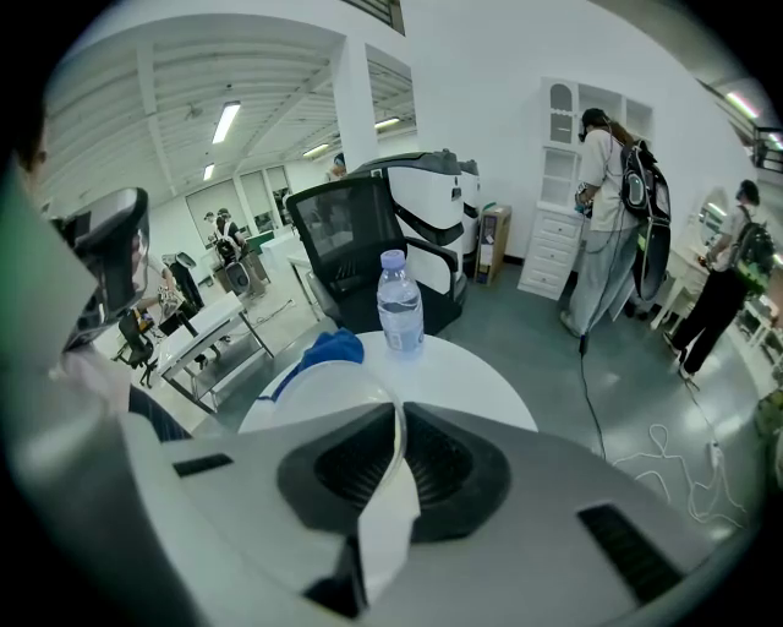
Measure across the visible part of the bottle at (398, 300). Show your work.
Physical size ≈ 6.0 cm
Endpoints: (378, 304), (419, 297)
Size in the image = √((419 − 378)² + (304 − 297)²) = 42 px
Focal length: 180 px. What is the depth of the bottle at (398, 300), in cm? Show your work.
Depth = focal length × physical size / size in the image = 180 × 6.0 / 42 = 25.7 cm
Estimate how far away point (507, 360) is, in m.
1.002
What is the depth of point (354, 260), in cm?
82.0
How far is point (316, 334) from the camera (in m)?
1.432
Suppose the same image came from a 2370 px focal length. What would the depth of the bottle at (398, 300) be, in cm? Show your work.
Depth = focal length × physical size / size in the image = 2370 × 6.0 / 42 = 338.6 cm
